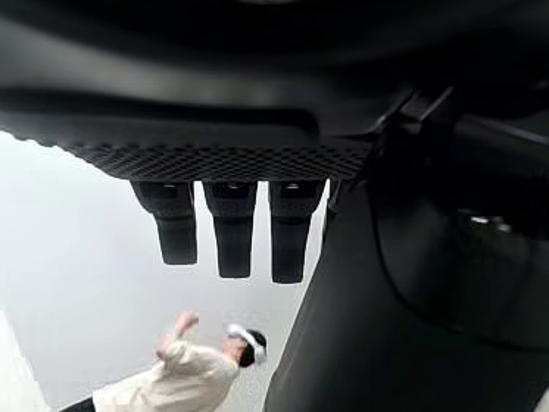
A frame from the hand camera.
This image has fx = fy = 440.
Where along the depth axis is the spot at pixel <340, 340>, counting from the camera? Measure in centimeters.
6.4cm

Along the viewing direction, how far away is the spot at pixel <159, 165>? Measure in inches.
3.3in

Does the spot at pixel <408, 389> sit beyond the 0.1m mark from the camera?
No

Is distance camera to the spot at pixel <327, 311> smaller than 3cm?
No

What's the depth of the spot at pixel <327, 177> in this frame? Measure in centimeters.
8.1cm

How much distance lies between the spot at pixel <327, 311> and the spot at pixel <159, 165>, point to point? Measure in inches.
1.6in

